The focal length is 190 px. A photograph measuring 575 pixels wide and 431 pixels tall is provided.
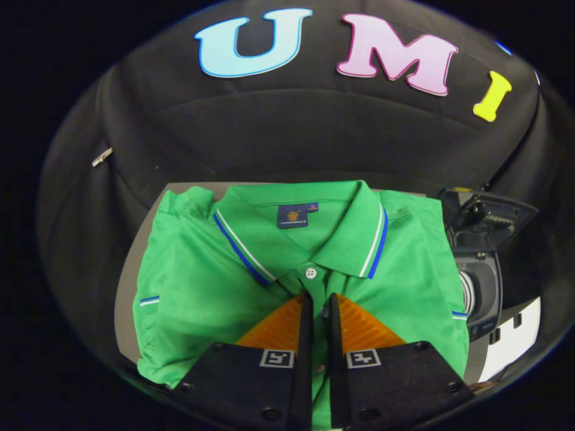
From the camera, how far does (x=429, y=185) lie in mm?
701

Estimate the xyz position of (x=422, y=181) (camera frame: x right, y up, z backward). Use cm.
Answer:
(58.6, 18.1, -68.6)

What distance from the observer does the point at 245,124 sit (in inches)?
21.64

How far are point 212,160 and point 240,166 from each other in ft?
0.38

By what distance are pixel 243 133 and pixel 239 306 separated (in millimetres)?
603

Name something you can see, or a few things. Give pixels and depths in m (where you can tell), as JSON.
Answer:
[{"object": "grey table", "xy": [126, 299]}, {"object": "folded green polo shirt", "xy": [294, 263], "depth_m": 0.167}]

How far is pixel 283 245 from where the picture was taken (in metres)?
0.18

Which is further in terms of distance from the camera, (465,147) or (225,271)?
(465,147)

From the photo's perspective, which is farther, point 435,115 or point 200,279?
point 435,115

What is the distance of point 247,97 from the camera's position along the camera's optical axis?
1.515ft

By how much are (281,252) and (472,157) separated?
0.92 meters

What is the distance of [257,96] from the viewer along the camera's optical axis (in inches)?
18.06

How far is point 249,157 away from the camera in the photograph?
26.71 inches

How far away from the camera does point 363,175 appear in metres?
0.71

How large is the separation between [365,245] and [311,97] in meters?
0.53

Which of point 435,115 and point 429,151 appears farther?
point 429,151

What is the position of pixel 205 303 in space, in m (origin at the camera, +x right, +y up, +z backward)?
(-0.080, -0.091, -0.149)

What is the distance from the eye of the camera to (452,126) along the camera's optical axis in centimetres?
42.9
